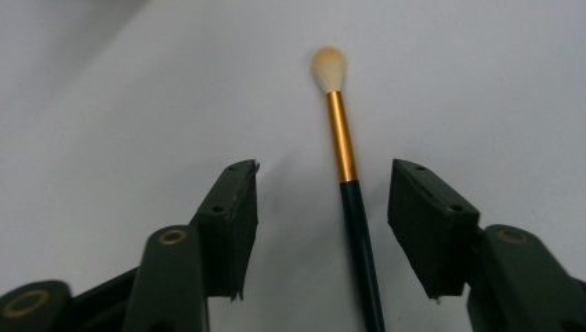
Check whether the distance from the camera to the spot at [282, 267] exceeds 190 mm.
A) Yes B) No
B) No
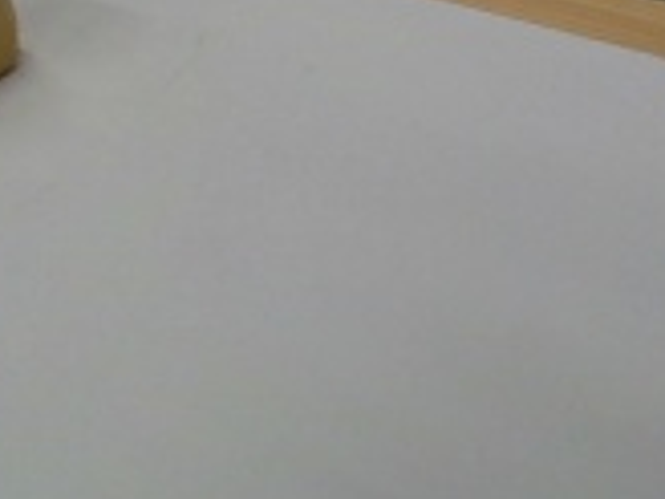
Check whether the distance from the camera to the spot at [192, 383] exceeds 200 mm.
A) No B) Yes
B) Yes
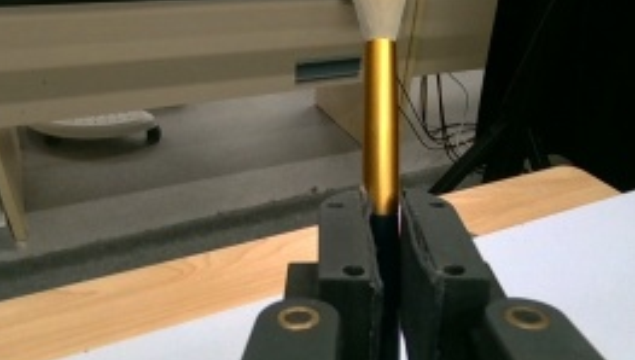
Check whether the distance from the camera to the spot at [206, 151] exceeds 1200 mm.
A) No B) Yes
B) Yes
